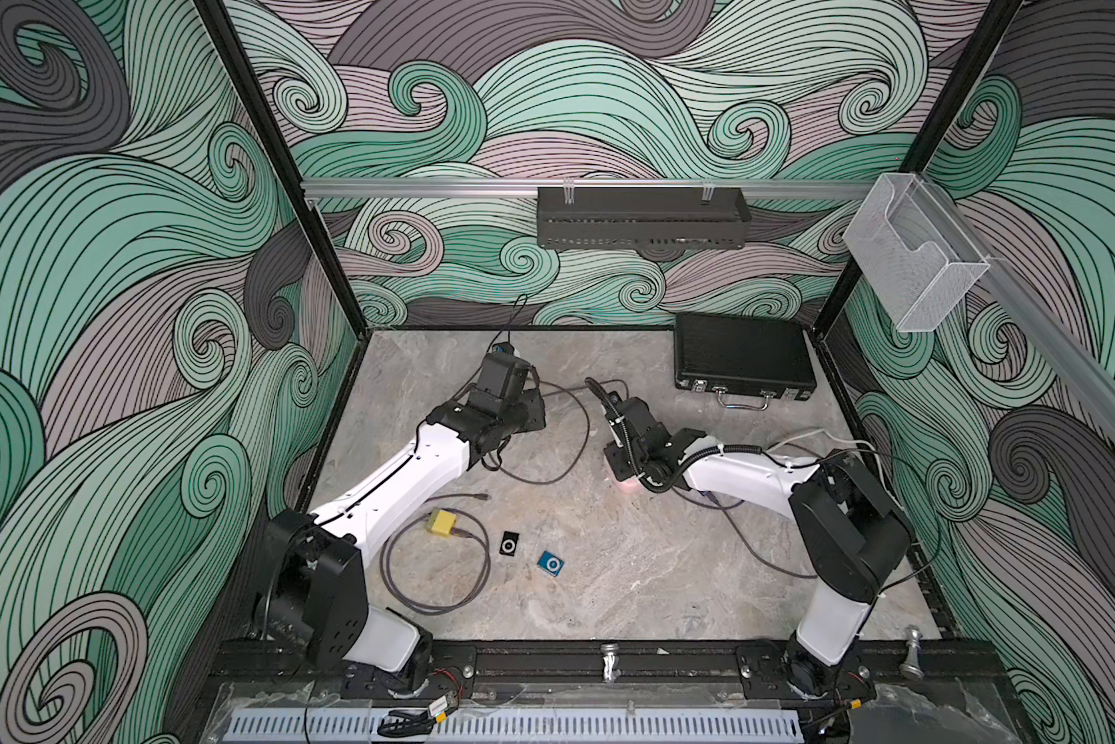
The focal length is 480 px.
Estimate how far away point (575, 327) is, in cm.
127.5
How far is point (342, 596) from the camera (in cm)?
42.2
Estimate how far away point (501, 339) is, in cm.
122.1
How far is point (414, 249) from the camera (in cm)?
110.4
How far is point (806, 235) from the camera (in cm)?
108.5
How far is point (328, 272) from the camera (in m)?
1.109
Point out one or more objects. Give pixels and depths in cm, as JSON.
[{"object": "black mp3 player", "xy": [509, 541], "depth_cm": 87.5}, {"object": "yellow charger adapter", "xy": [443, 521], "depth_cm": 89.1}, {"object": "blue mp3 player", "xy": [551, 563], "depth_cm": 85.2}]
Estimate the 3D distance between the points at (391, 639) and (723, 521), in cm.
59.6
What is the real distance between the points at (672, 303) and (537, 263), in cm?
35.6
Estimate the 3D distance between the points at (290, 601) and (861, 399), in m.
1.163
